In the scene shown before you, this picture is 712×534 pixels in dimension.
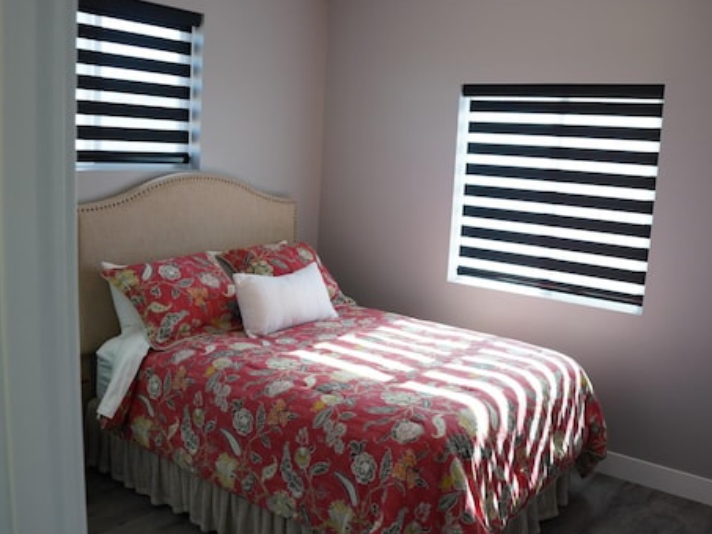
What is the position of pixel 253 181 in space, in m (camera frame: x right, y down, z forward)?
(-0.56, -0.47, 4.16)

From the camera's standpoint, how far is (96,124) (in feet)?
11.5

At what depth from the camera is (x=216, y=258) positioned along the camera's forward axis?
3699 mm

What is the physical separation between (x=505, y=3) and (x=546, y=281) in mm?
1403

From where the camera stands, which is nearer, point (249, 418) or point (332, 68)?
point (249, 418)

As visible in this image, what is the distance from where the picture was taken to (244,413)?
2.67 metres

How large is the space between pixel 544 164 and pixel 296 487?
6.96 ft

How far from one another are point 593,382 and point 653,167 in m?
1.06

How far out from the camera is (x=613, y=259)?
358 centimetres

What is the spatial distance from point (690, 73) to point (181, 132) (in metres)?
2.42

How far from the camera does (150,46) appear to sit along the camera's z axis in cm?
363

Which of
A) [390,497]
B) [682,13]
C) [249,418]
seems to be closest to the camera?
[390,497]

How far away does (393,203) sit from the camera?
425cm

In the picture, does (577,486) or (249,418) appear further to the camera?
(577,486)

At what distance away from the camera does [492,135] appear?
393cm

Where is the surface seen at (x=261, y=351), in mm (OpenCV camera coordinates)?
(-384, 343, 3071)

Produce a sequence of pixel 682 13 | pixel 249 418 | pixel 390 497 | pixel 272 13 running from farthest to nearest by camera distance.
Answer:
pixel 272 13, pixel 682 13, pixel 249 418, pixel 390 497

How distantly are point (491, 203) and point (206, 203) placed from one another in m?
1.48

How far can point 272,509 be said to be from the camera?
8.46 feet

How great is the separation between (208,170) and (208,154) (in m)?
0.08

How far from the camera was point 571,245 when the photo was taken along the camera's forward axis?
3.70 m

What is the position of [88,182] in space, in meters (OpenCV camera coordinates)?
(-1.20, -0.38, 3.39)

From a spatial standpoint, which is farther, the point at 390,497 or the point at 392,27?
the point at 392,27
